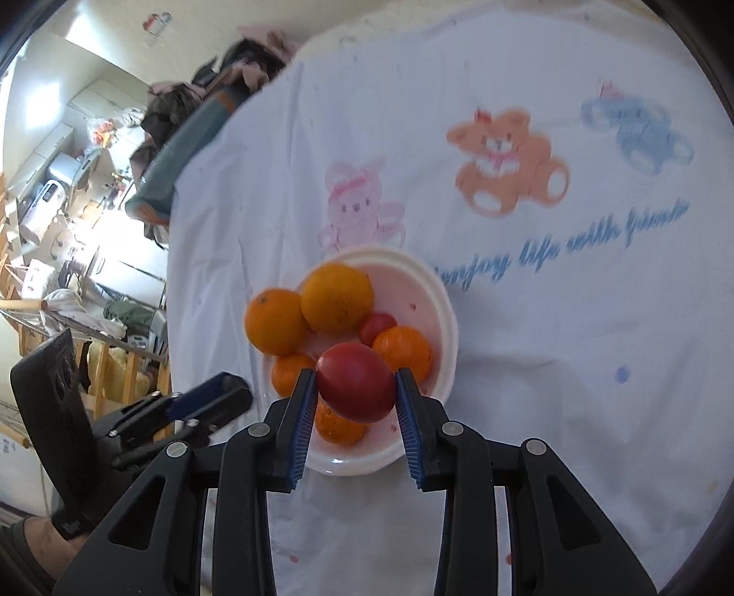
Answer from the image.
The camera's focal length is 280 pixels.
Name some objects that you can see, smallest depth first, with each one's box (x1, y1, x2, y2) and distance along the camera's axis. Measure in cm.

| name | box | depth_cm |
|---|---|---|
| small red tomato | [316, 343, 396, 424] | 10.7 |
| orange fruit | [372, 326, 432, 384] | 18.3 |
| orange fruit | [315, 398, 368, 446] | 19.5 |
| small red tomato | [358, 313, 397, 347] | 21.9 |
| orange fruit | [301, 263, 374, 337] | 22.0 |
| white bowl | [261, 245, 458, 476] | 22.7 |
| orange fruit | [244, 288, 309, 356] | 23.6 |
| orange fruit | [271, 353, 315, 397] | 24.3 |

